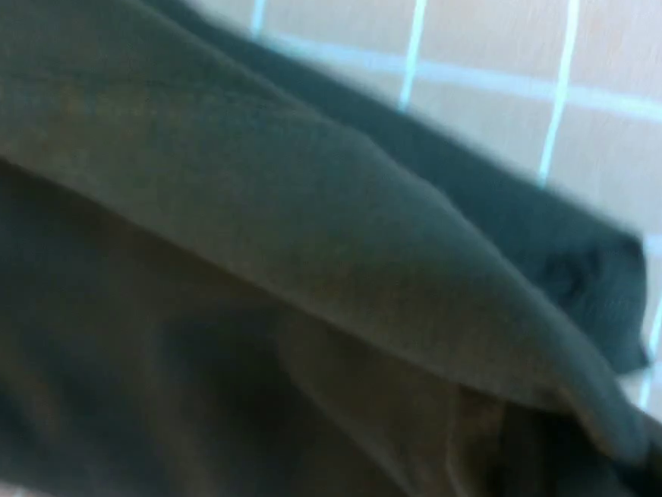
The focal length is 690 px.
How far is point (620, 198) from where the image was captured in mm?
229

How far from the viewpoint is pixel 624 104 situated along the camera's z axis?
0.743 ft

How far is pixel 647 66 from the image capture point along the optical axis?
22.7 cm

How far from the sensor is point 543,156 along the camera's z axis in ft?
0.733

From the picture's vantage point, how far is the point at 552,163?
0.224 metres

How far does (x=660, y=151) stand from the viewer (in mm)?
230

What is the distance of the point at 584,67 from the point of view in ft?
0.732

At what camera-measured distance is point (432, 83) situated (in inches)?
8.47

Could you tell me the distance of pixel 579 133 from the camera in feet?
0.737
